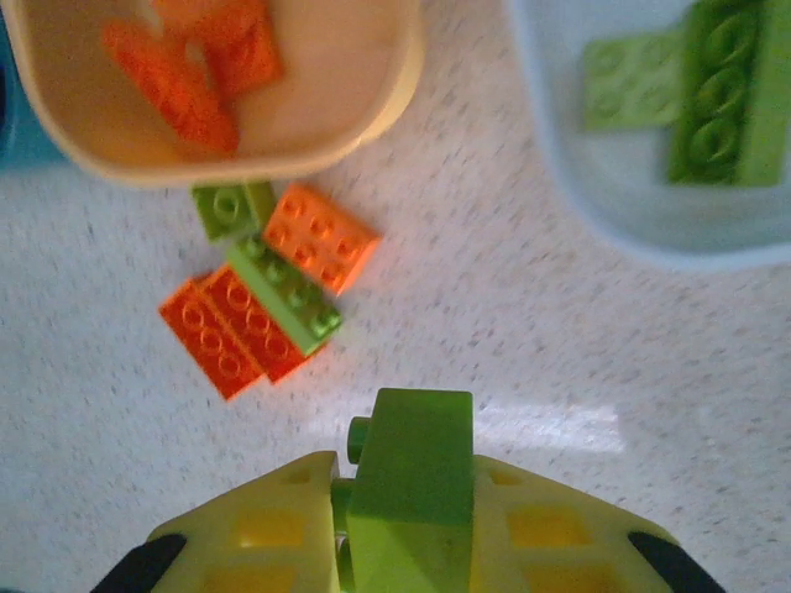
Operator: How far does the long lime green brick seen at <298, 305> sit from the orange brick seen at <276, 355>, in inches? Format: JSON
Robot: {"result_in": 1.3}
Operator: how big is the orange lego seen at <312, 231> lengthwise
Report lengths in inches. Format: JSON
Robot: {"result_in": 1.9}
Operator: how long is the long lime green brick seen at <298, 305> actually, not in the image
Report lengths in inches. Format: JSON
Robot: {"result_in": 2.5}
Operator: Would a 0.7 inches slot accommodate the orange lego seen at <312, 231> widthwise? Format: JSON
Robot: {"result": false}
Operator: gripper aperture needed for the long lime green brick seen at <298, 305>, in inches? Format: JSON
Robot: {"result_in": 0.9}
